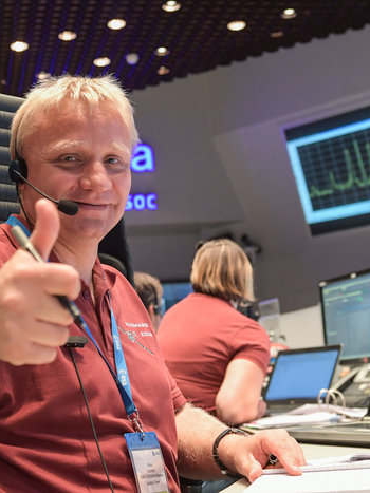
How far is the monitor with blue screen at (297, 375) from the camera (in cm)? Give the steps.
Endpoints: (266, 414), (341, 346)
Actual span: about 41.7 cm
Span in the image = sqrt((341 - 266)^2 + (414 - 346)^2) = 101 px
Focal length: about 720 px
Depth = focal length * actual span / span in the image = 720 * 41.7 / 101 = 297.3 cm
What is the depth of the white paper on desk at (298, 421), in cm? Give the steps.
Endpoints: (243, 426), (342, 418)
Actual span: about 30.3 cm
Span in the image = sqrt((342 - 243)^2 + (426 - 418)^2) = 99 px
Depth = focal length * actual span / span in the image = 720 * 30.3 / 99 = 220.4 cm
